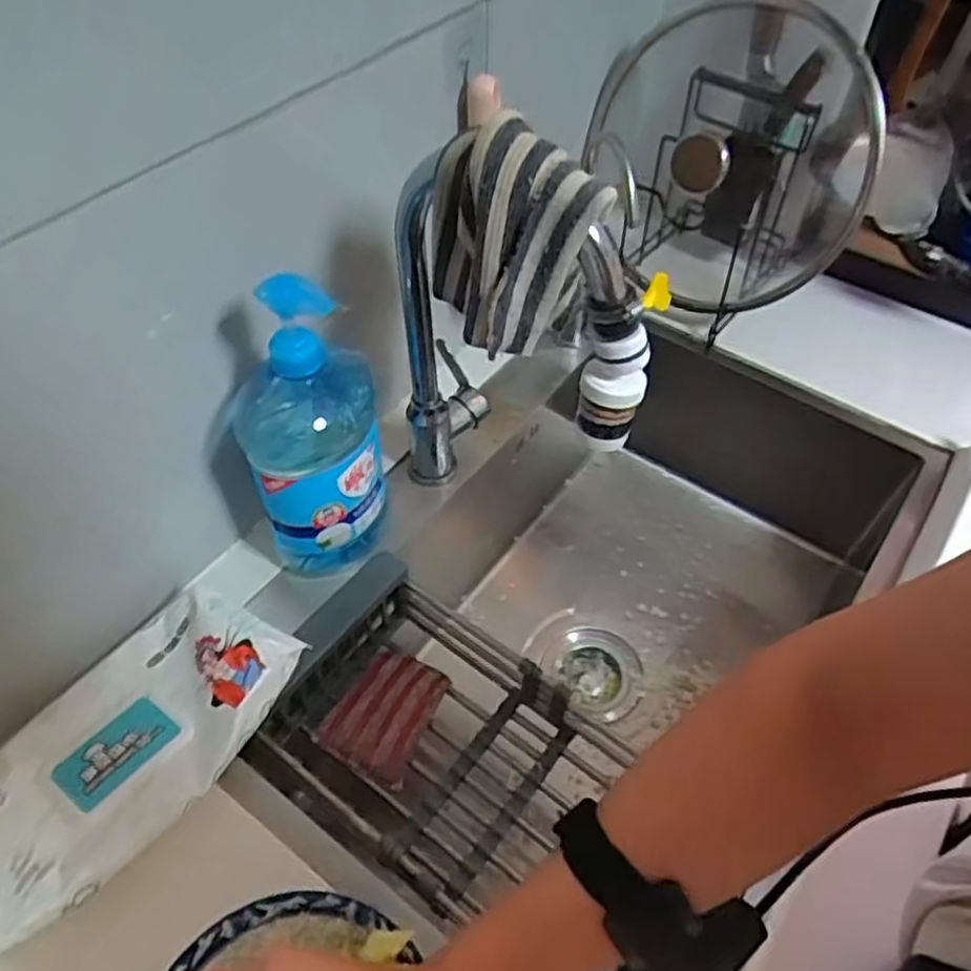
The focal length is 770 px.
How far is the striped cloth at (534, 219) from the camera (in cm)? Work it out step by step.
Opposite edges: (509, 109), (509, 355)
Physical size ~ 15.6 cm
Size in pixels = 355 - 109 = 246 px
Distance from the camera = focal length * physical size / size in pixels = 770 * 15.6 / 246 = 48.8 cm
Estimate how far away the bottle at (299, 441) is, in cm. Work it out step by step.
Opposite edges: (285, 272), (319, 572)
Physical size ~ 24.2 cm
Size in pixels = sqrt((319 - 285)**2 + (572 - 272)**2) = 302 px
Distance from the camera = focal length * physical size / size in pixels = 770 * 24.2 / 302 = 61.7 cm
